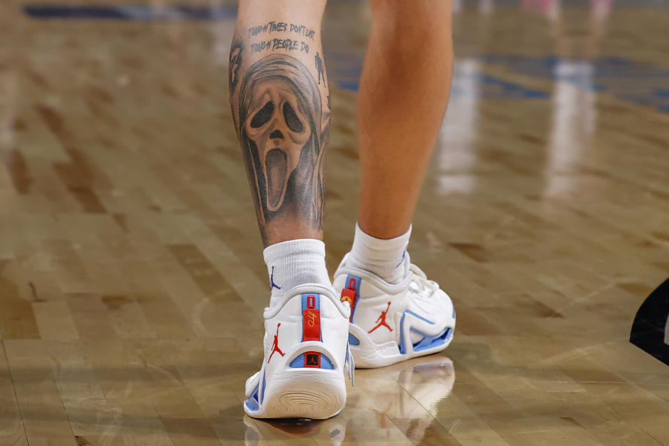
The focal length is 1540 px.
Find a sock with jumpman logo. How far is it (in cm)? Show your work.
Position in the image: (295, 265)
Edges: (269, 276), (325, 254)
Apparent size = sqrt((325 - 269)**2 + (276 - 254)**2) = 60 px
Physical size ~ 6.1 cm
Distance from the camera = focal length * physical size / apparent size = 1540 * 6.1 / 60 = 156.6 cm
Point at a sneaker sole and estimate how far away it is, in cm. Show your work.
Position in the image: (302, 395)
Edges: (244, 405), (345, 387)
Apparent size = sqrt((345 - 244)**2 + (405 - 387)**2) = 103 px
Physical size ~ 10.4 cm
Distance from the camera = focal length * physical size / apparent size = 1540 * 10.4 / 103 = 155.5 cm
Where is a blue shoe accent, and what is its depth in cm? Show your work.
Position in the image: (301, 362)
Edges: (290, 362), (332, 363)
Apparent size = sqrt((332 - 290)**2 + (363 - 362)**2) = 42 px
Physical size ~ 4.1 cm
Distance from the camera = focal length * physical size / apparent size = 1540 * 4.1 / 42 = 150.3 cm
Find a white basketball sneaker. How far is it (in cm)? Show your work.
Position in the image: (302, 357)
Edges: (286, 417), (323, 286)
Apparent size = sqrt((323 - 286)**2 + (417 - 286)**2) = 136 px
Physical size ~ 13.6 cm
Distance from the camera = focal length * physical size / apparent size = 1540 * 13.6 / 136 = 154.0 cm
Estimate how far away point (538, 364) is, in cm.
181.2
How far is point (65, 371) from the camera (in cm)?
174.1
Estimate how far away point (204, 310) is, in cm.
199.0
